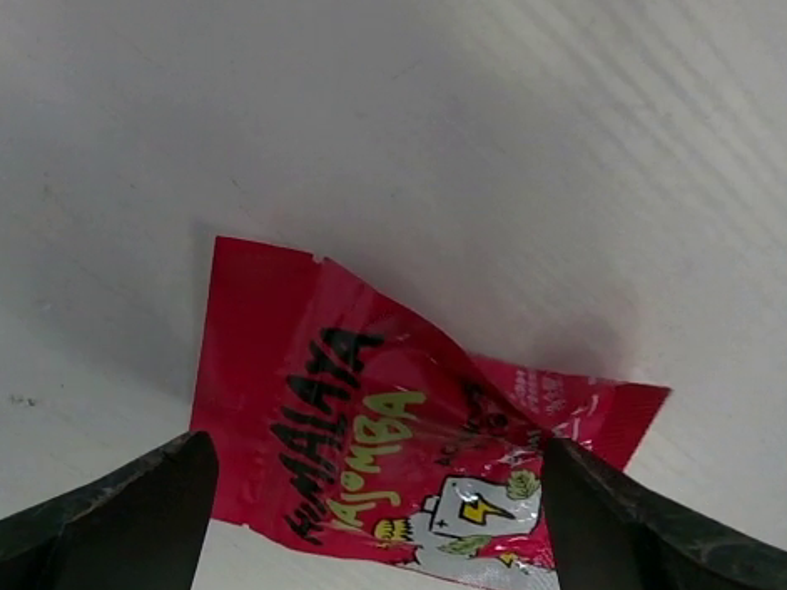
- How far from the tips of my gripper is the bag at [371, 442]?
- roughly 0.004 metres
